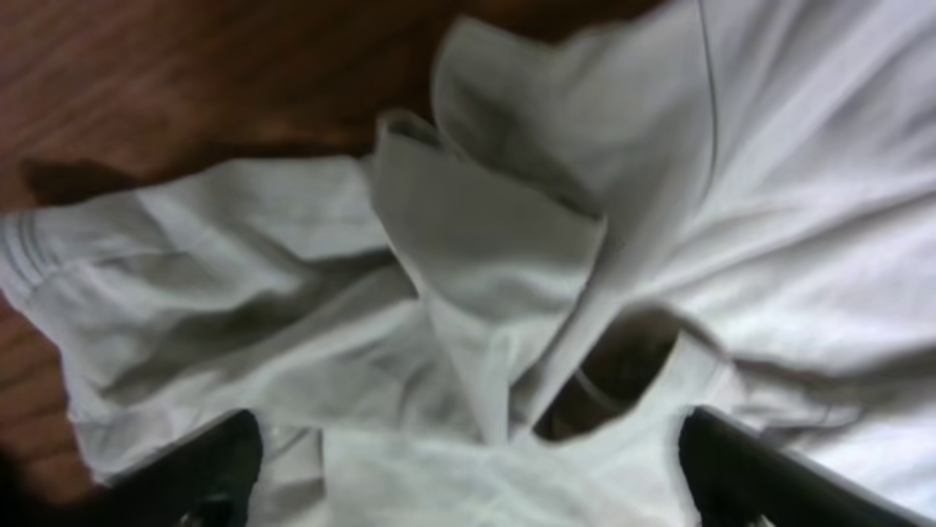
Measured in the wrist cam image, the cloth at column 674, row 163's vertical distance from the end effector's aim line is 4.1 centimeters up.
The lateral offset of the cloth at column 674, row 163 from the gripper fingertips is 5.4 centimeters to the right.
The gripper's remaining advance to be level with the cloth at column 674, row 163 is 5.2 centimeters.
